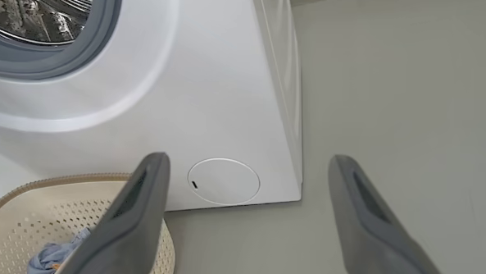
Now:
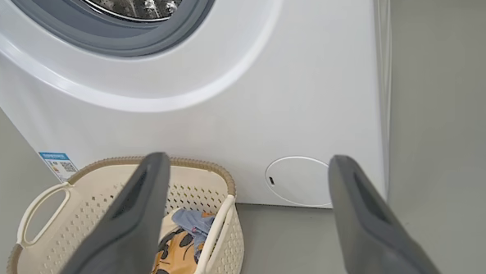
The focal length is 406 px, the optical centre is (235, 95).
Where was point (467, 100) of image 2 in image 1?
[366, 95]
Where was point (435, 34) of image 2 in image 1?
[338, 39]
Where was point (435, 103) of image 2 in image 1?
[339, 100]
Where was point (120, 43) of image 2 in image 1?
[30, 67]
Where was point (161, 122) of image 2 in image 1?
[80, 140]
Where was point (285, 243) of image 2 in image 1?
[211, 243]
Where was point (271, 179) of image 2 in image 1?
[194, 183]
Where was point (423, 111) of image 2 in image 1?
[329, 108]
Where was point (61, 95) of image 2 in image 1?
out of view
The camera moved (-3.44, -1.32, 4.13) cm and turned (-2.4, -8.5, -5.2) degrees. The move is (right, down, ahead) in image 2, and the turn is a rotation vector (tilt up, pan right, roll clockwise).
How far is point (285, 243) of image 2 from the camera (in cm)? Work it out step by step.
Same point in image 1: (211, 243)
Lens distortion: small
Without the rotation = (211, 243) rotated by (2.4, 8.5, 5.2) degrees = (259, 224)
Parallax in x = 259 − 285 = -26 px
Pixels from centre = 259 − 235 = 24 px
Depth = (focal length × move right − pixels from centre × move ahead) ÷ parallax = (406 × (-3.44) − 24 × 4.13) ÷ (-26) = (-1396.64 − 99.12) ÷ (-26) = -1495.76 ÷ (-26) = 57.5 cm
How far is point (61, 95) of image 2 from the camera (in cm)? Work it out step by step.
Same point in image 1: out of view, so can't triangulate
Depth ≈ 57.1 cm
